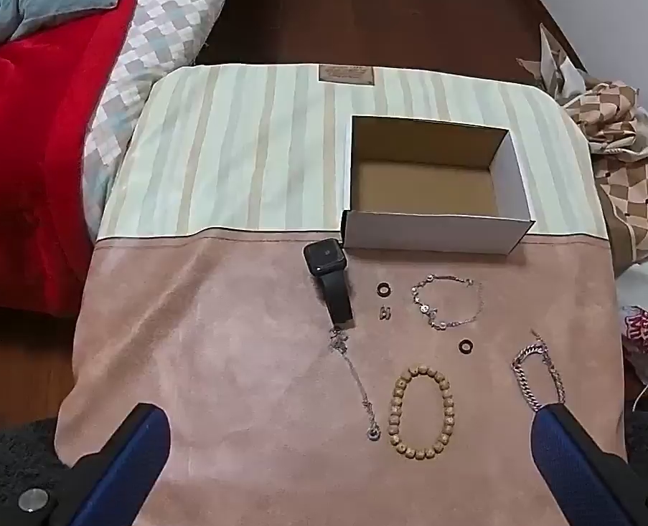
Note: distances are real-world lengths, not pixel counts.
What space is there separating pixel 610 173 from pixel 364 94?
26.10 inches

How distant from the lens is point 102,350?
1.288ft

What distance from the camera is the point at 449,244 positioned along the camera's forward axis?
0.435m

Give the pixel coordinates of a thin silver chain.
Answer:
(359, 387)

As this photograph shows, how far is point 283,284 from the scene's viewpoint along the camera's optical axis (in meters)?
0.433

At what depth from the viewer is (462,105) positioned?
0.547 metres

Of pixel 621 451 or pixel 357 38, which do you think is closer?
pixel 621 451

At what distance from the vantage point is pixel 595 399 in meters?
0.377

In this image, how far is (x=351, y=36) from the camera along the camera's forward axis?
1.320 meters

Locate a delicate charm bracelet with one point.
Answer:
[449, 301]

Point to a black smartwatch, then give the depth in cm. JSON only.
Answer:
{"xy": [327, 276], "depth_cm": 38.8}

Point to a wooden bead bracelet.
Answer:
(422, 413)

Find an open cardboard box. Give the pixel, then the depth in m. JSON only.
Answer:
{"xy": [438, 222], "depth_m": 0.398}

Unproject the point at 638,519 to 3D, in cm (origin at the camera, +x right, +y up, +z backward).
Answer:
(5.8, -4.8, -5.6)

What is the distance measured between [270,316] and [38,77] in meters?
0.504

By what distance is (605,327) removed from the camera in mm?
412

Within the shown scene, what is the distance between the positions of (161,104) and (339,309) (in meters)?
0.379

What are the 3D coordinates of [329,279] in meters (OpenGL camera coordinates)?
(0.005, -0.015, -0.387)

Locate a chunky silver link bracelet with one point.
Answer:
(540, 374)

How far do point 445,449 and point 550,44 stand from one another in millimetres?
1062

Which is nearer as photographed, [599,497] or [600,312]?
[599,497]

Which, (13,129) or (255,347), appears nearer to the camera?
(255,347)

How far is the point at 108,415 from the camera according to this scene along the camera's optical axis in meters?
0.369
